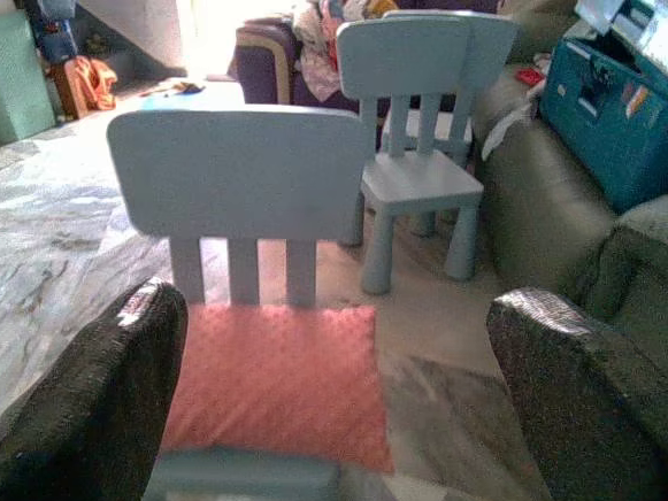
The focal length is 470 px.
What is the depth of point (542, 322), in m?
0.082
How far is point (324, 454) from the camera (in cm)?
55.3
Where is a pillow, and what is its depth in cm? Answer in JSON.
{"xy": [281, 379], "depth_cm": 60.5}
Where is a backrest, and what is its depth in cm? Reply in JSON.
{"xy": [255, 172], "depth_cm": 65.6}
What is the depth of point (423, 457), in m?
0.931
